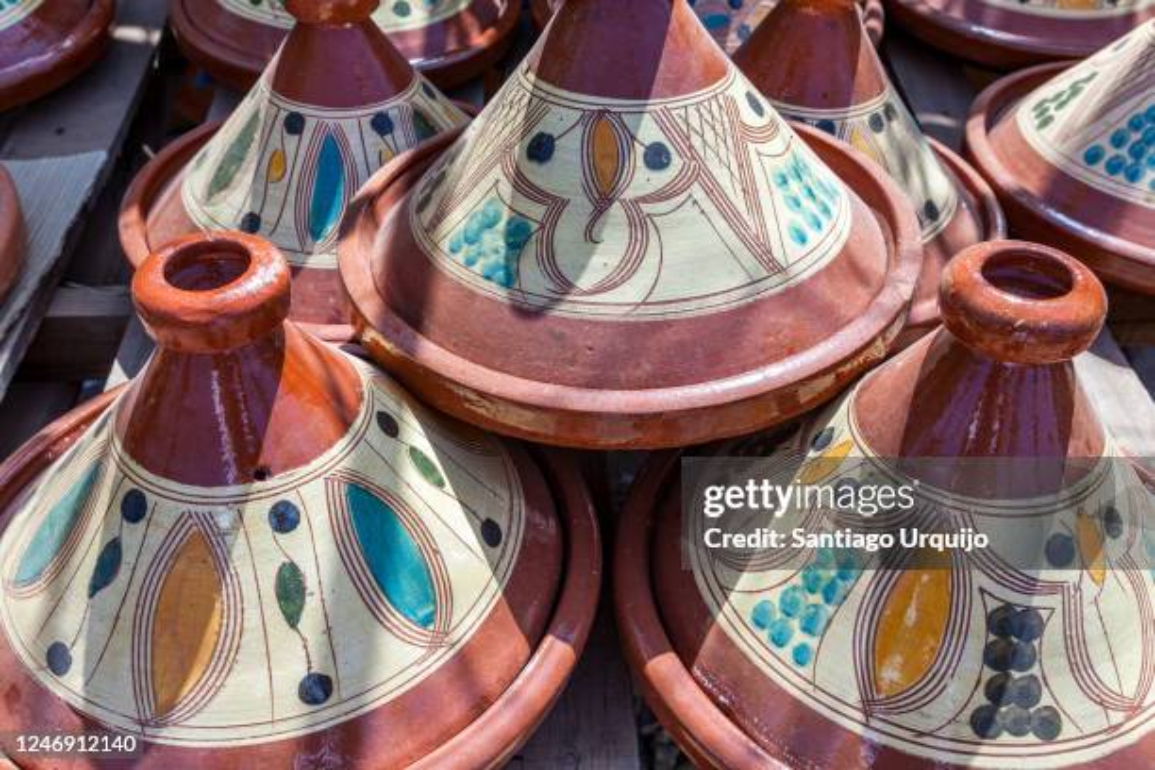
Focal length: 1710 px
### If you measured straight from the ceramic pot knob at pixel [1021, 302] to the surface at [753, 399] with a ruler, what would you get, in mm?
about 140mm

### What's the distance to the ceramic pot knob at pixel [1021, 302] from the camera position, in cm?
about 73.6cm

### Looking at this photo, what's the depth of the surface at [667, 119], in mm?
about 839mm

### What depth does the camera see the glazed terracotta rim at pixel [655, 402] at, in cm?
about 80.6cm

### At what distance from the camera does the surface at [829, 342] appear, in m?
about 0.835m

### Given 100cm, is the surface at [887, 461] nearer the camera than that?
yep

